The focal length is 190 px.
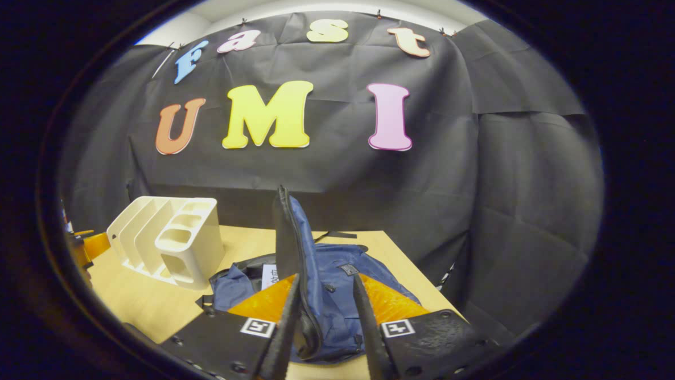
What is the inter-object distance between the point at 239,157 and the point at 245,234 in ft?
1.136

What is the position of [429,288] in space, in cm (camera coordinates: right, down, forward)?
(25.2, 28.5, 38.8)

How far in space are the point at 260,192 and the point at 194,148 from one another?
40.9 cm

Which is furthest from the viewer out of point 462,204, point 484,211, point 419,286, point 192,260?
point 462,204

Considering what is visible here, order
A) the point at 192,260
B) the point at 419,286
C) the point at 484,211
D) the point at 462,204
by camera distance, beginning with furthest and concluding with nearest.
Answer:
the point at 462,204
the point at 484,211
the point at 419,286
the point at 192,260

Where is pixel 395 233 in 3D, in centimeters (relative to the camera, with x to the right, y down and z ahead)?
(25.2, 20.5, 76.3)

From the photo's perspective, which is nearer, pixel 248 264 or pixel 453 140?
pixel 248 264

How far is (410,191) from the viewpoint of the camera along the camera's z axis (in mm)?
710

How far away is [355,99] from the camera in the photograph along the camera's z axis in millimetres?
631

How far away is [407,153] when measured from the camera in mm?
662

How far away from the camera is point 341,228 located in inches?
29.94

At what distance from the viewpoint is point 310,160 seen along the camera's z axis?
0.666 meters

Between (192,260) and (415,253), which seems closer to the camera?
(192,260)

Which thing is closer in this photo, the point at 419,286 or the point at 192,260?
the point at 192,260

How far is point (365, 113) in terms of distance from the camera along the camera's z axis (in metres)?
0.631

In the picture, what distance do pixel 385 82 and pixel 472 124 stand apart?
43.0cm

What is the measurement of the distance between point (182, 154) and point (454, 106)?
1.236 metres

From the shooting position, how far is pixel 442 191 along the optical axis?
0.694 metres

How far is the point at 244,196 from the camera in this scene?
678 mm

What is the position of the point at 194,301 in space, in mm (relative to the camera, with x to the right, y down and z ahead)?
(-327, 280, 254)

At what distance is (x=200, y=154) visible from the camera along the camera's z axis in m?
0.641

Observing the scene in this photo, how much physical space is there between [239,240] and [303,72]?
31.13 inches

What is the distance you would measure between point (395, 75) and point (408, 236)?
30.88 inches
